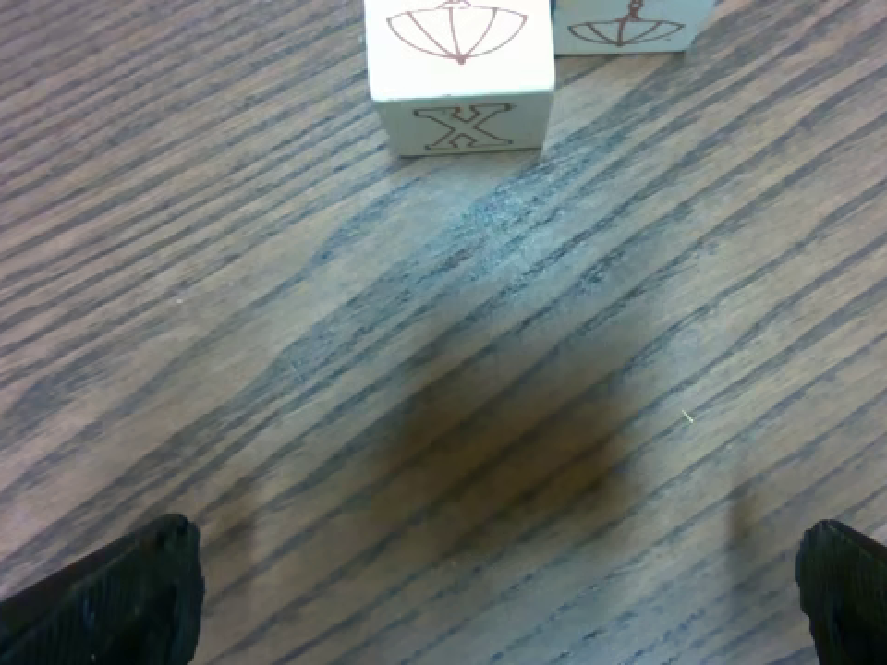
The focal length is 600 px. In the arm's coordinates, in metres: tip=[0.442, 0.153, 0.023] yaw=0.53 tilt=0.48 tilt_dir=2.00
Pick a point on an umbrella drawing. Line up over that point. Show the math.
Umbrella drawing: at (459, 30)
Going straight down, the gripper lands at: (506, 508)
Error right in the image ≈ -0.010 m
Error up in the image ≈ 0.082 m
Image right, in the arm's axes = (cos(yaw), sin(yaw)) = (cos(0.53), sin(0.53)) = (0.863, 0.506)
Image up, in the arm's axes = (-sin(yaw), cos(yaw)) = (-0.506, 0.863)
Move = error right × image right + error up × image up = -0.010 × (0.863, 0.506) + 0.082 × (-0.506, 0.863) = (-0.050, 0.066) m
Target = tip + move = (0.442, 0.153) + (-0.050, 0.066) = (0.392, 0.219) m
Distance to move = √((-0.050)² + 0.066²) = 0.083 m
Lined up before moving (within 0.02 m)? 0.083 ≥ 0.02, so no
